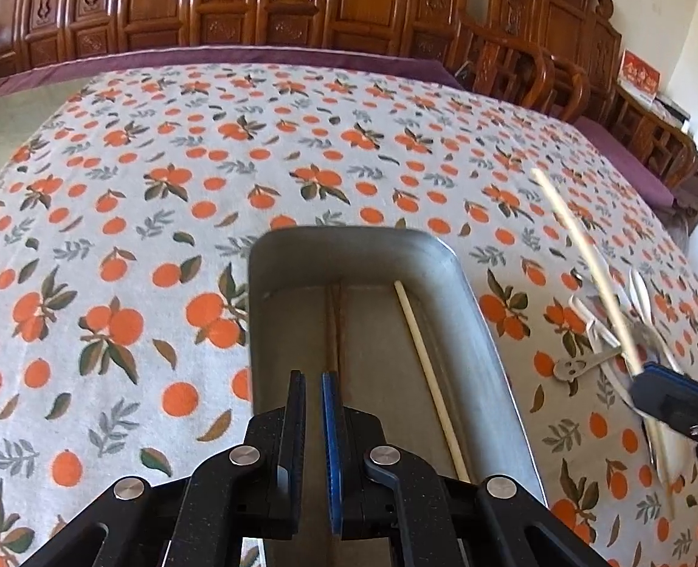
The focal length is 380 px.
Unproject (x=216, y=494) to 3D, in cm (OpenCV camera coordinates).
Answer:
(-2.6, 4.3, 6.4)

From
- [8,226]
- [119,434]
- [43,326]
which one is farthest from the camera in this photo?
[8,226]

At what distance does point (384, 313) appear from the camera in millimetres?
249

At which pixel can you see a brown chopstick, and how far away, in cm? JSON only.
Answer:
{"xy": [338, 326], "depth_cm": 23.7}

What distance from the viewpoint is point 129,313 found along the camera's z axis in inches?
8.40

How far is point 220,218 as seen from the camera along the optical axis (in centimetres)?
28.6

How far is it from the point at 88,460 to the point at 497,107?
30.40 inches

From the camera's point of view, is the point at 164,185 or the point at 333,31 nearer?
the point at 164,185

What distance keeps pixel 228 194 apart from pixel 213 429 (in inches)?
8.06

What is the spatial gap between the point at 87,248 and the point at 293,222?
170 mm

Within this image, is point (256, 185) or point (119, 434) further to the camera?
point (256, 185)

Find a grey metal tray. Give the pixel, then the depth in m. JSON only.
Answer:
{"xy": [486, 338], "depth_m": 0.187}

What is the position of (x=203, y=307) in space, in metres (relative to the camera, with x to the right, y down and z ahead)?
(-0.093, 0.015, 0.229)

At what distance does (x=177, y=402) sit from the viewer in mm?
185

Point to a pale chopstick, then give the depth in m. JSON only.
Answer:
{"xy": [428, 381], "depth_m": 0.220}

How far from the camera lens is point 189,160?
1.094ft

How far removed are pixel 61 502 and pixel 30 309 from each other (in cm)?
14.2

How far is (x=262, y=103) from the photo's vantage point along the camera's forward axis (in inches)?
17.37

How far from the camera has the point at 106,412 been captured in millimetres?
169

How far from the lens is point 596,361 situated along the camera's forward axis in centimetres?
26.0
